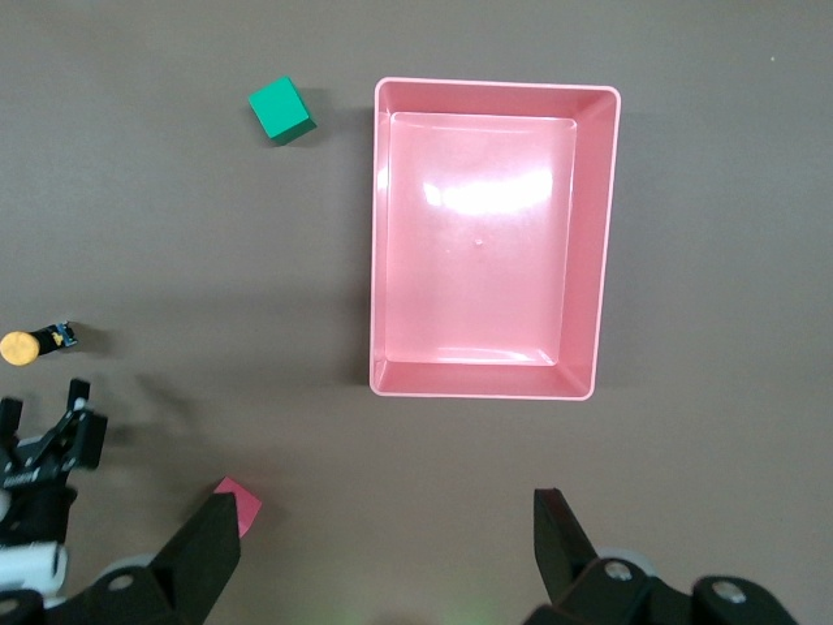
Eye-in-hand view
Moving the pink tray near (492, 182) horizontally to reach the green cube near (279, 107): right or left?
left

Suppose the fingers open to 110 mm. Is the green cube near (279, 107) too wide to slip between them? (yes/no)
no

